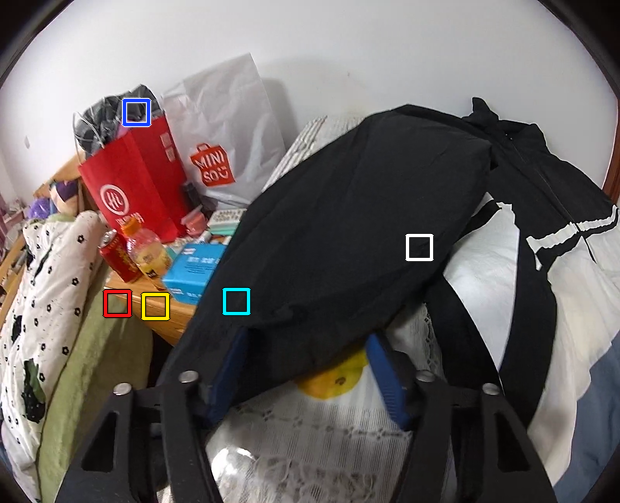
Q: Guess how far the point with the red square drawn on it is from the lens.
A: Approximately 18.5 in.
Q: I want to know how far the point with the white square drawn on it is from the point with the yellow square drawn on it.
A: Straight line: 16.5 in.
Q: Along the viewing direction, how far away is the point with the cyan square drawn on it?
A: Looks like 4.8 in.
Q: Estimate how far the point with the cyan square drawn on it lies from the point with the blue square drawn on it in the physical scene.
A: Looks like 19.5 in.
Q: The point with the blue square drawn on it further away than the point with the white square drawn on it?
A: Yes.
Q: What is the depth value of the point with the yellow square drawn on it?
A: That's 14.2 in.
